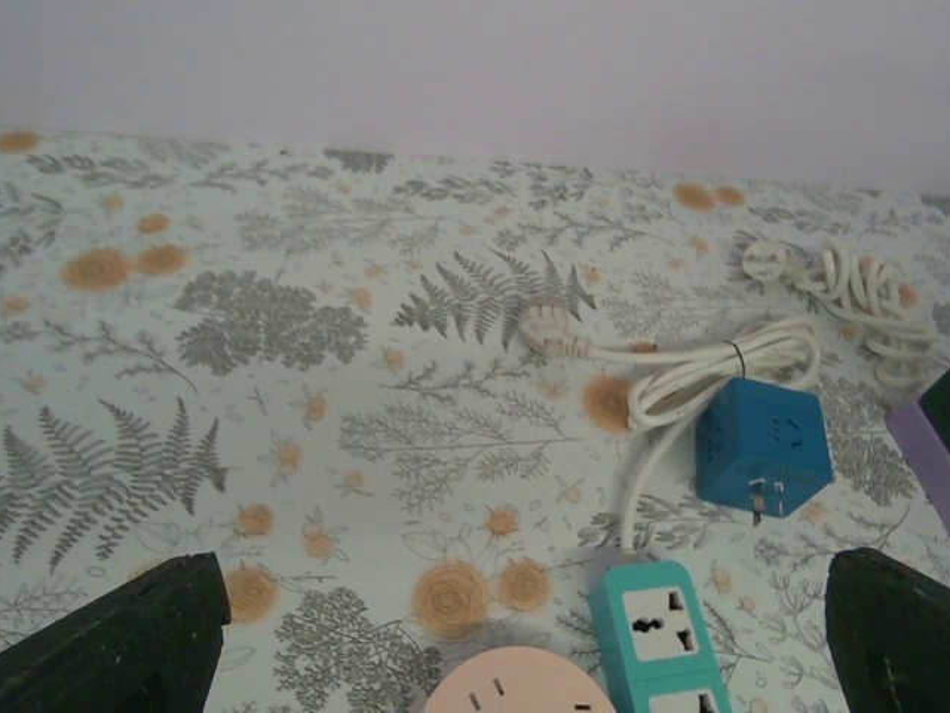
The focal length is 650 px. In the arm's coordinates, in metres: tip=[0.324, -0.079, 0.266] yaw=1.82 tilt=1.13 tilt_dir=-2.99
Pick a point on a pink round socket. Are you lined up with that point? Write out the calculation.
Pink round socket: at (517, 679)
Spot straight below the gripper: below the image
Error right in the image ≈ 0.044 m
Error up in the image ≈ 0.037 m
Image right, in the arm's axes = (cos(yaw), sin(yaw)) = (cos(1.82), sin(1.82)) = (-0.247, 0.969)
Image up, in the arm's axes = (-sin(yaw), cos(yaw)) = (-0.969, -0.247)
Move = error right * image right + error up * image up = 0.044 * (-0.247, 0.969) + 0.037 * (-0.969, -0.247) = (-0.047, 0.033) m
Goal = tip + move = (0.324, -0.079) + (-0.047, 0.033) = (0.277, -0.046) m
Distance to move = sqrt((-0.047)^2 + 0.033^2) = 0.057 m
Lined up (within 0.02 m)? 0.057 >= 0.02, so no
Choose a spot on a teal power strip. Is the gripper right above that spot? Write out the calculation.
Teal power strip: at (661, 669)
Spot straight below the gripper: below the image
Error right in the image ≈ 0.116 m
Error up in the image ≈ 0.045 m
Image right, in the arm's axes = (cos(yaw), sin(yaw)) = (cos(1.82), sin(1.82)) = (-0.247, 0.969)
Image up, in the arm's axes = (-sin(yaw), cos(yaw)) = (-0.969, -0.247)
Move = error right * image right + error up * image up = 0.116 * (-0.247, 0.969) + 0.045 * (-0.969, -0.247) = (-0.072, 0.101) m
Goal = tip + move = (0.324, -0.079) + (-0.072, 0.101) = (0.252, 0.022) m
Distance to move = sqrt((-0.072)^2 + 0.101^2) = 0.124 m
Lined up (within 0.02 m)? 0.124 >= 0.02, so no
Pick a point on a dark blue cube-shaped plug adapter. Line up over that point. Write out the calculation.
Dark blue cube-shaped plug adapter: at (762, 452)
Spot straight below the gripper: below the image
Error right in the image ≈ 0.180 m
Error up in the image ≈ 0.154 m
Image right, in the arm's axes = (cos(yaw), sin(yaw)) = (cos(1.82), sin(1.82)) = (-0.247, 0.969)
Image up, in the arm's axes = (-sin(yaw), cos(yaw)) = (-0.969, -0.247)
Move = error right * image right + error up * image up = 0.180 * (-0.247, 0.969) + 0.154 * (-0.969, -0.247) = (-0.194, 0.136) m
Goal = tip + move = (0.324, -0.079) + (-0.194, 0.136) = (0.130, 0.057) m
Distance to move = sqrt((-0.194)^2 + 0.136^2) = 0.237 m
Lined up to begin with (within 0.02 m)? 0.237 >= 0.02, so no
